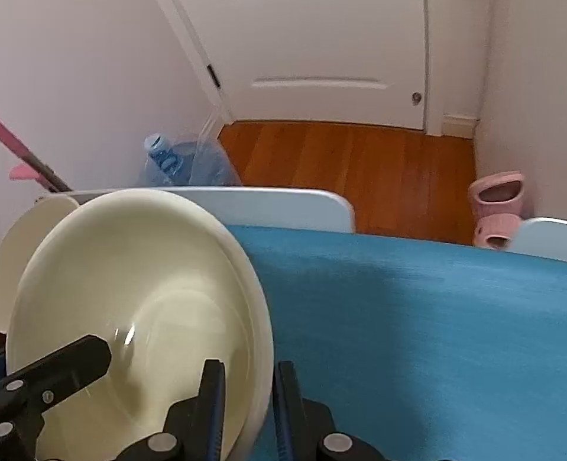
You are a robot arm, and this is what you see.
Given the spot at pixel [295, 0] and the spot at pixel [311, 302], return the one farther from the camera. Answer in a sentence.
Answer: I think the spot at pixel [295, 0].
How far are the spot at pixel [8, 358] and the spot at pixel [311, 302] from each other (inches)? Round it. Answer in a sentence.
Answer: I get 6 inches.
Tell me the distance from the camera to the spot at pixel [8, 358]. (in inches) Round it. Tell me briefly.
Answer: Roughly 4 inches.
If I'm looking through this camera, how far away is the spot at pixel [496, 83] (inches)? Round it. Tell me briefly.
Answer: Depth: 32 inches.
